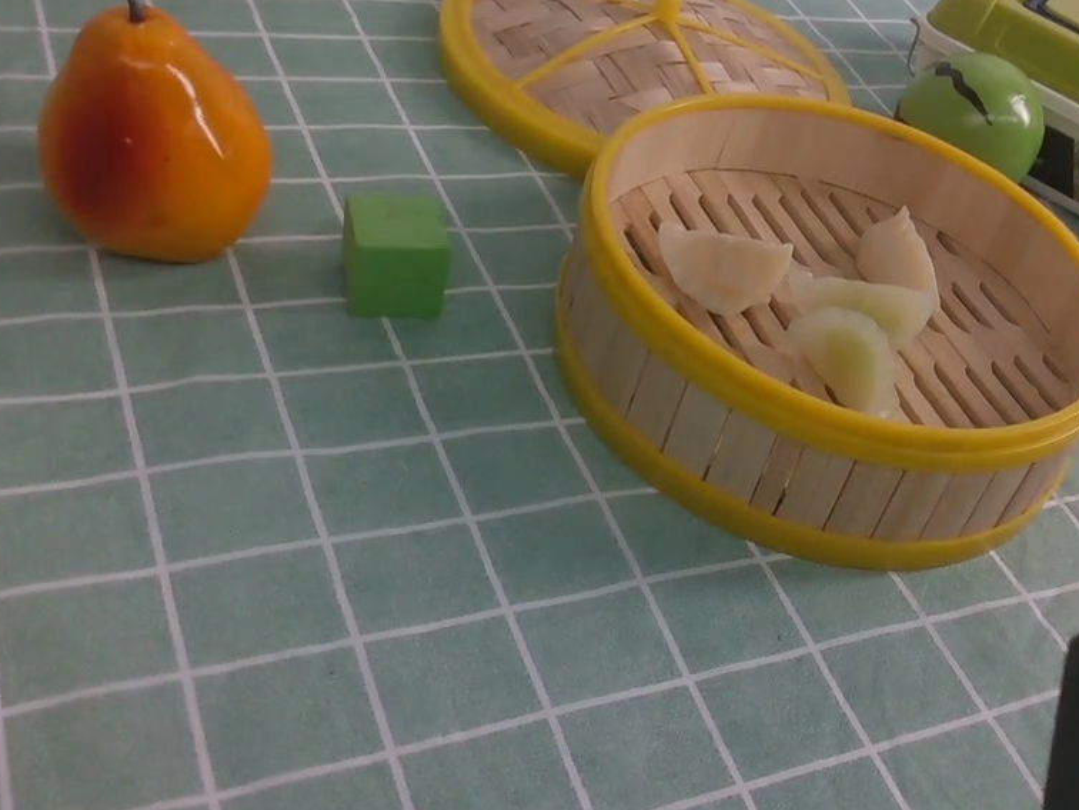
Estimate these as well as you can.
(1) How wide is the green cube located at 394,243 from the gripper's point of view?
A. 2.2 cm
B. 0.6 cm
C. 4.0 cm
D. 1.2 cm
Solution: C.
